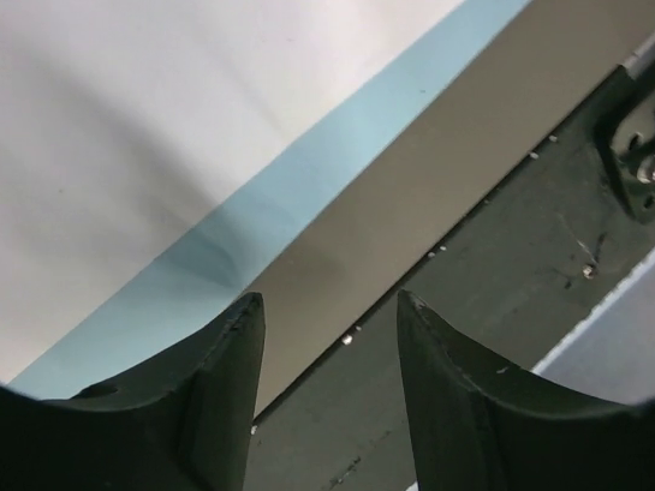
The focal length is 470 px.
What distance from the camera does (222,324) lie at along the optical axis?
11.3 centimetres

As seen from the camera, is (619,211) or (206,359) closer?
(206,359)

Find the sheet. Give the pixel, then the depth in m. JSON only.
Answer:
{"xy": [115, 111], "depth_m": 0.113}

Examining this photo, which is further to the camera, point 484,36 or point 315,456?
point 315,456

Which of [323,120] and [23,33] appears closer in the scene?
[23,33]

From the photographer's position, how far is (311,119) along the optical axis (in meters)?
0.137

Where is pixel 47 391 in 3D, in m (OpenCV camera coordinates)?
(-0.086, 0.045, 0.143)

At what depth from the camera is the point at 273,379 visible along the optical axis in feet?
0.594

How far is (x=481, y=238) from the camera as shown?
191mm

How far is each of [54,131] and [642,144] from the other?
0.212 m

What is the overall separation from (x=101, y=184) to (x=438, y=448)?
101 millimetres

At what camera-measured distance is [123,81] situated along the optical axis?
0.364 feet

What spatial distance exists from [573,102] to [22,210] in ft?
0.617

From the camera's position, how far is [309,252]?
6.28 inches

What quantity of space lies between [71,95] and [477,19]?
0.117m

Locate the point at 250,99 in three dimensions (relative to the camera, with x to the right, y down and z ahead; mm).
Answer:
(-21, -40, 126)

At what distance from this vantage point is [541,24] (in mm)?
155

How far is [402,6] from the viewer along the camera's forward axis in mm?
131
